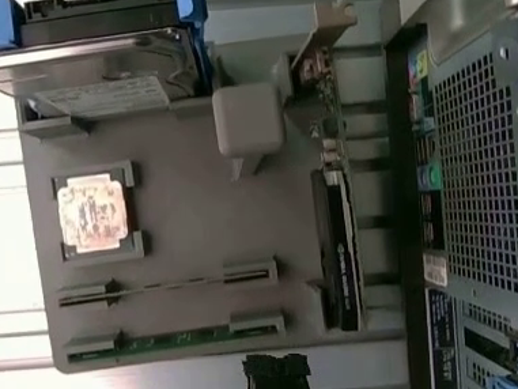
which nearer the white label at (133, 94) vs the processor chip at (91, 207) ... The white label.
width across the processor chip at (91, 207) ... 0.043 m.
